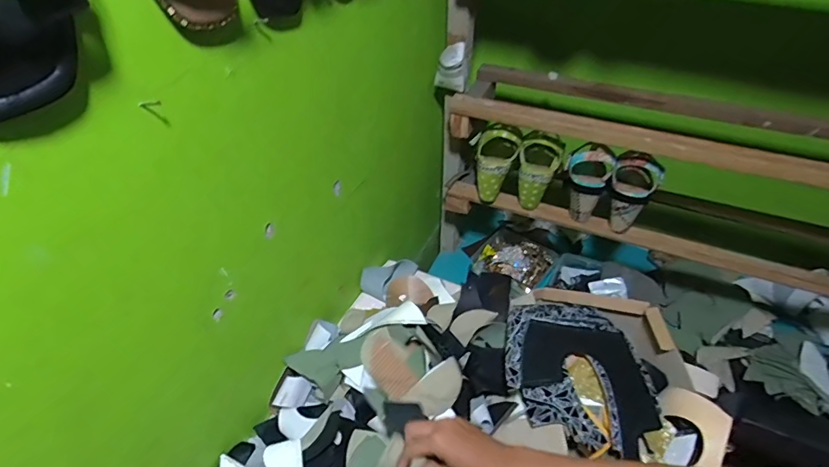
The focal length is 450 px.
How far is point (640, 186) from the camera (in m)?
0.783
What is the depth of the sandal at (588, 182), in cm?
85.5
